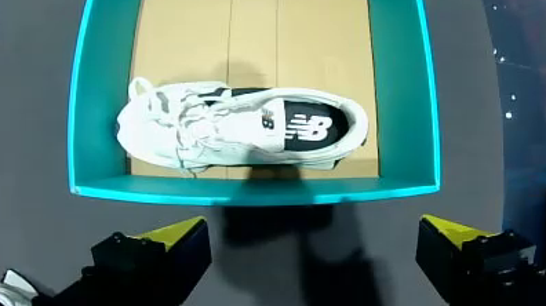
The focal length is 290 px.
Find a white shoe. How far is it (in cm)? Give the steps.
Pixel: (240, 130)
Opposite edges: (240, 165), (244, 91)
Apparent size = sqrt((244 - 240)**2 + (165 - 91)**2) = 74 px
Real size ~ 7.5 cm
Depth = focal length * real size / apparent size = 290 * 7.5 / 74 = 29.4 cm
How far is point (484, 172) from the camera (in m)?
0.46
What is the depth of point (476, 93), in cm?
47.4
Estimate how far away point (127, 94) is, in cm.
34.3
